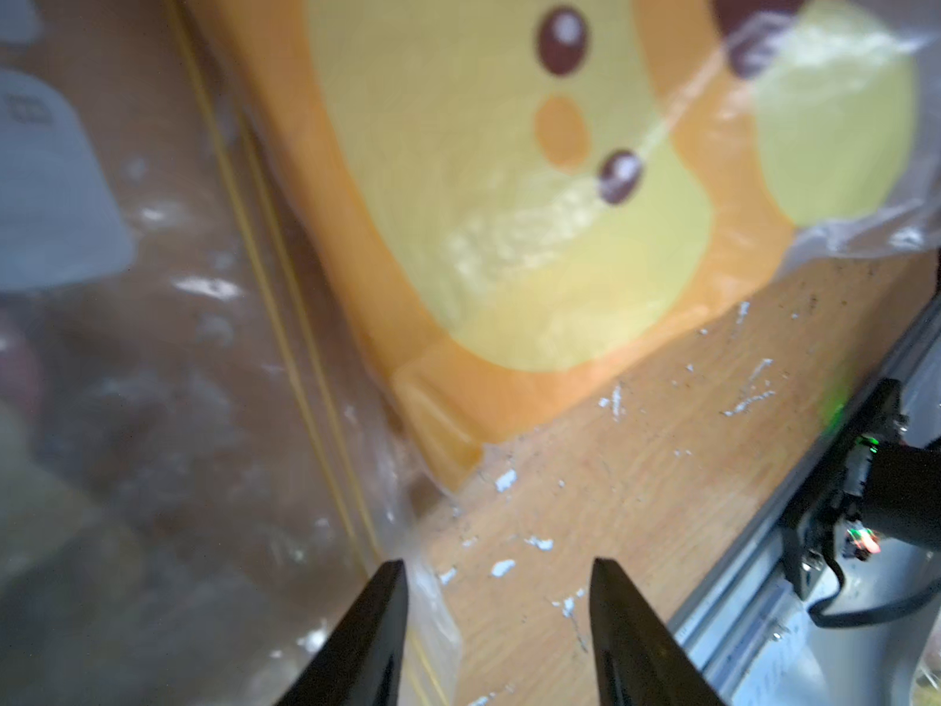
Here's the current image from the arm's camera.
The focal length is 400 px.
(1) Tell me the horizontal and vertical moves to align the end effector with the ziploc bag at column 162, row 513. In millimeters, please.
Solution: 69 mm to the left; 23 mm up
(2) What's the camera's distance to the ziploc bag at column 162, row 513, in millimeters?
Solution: 83 mm
